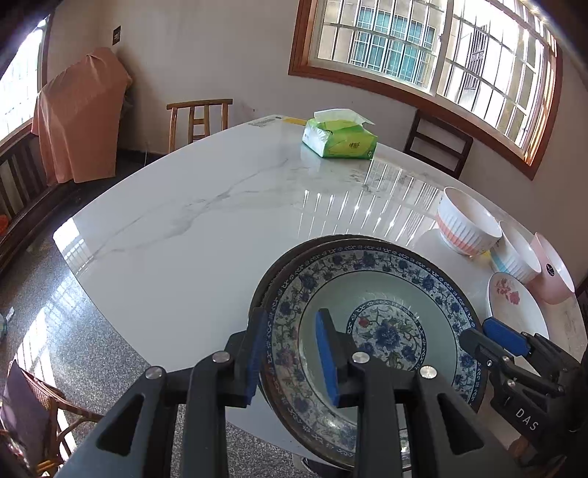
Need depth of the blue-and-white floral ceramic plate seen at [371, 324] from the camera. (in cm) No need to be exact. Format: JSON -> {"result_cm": 17}
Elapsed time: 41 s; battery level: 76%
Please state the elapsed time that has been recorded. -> 41 s
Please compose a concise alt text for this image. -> Black robotic grippers are positioned near floral-patterned tableware on a glossy marble-patterned table.
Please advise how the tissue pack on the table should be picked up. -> It should be gripped gently by its sides so that the soft packaging is not crushed.
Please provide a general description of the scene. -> The photo shows a room with a glossy white marble-patterned table holding patterned plates, several cups or bowls and a green tissue pack. Black gripper fingers reach in from the bottom and right edges. Wooden chairs stand around the table, and barred windows let in daylight.
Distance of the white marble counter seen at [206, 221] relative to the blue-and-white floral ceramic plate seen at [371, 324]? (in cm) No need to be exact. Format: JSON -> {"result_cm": 20}
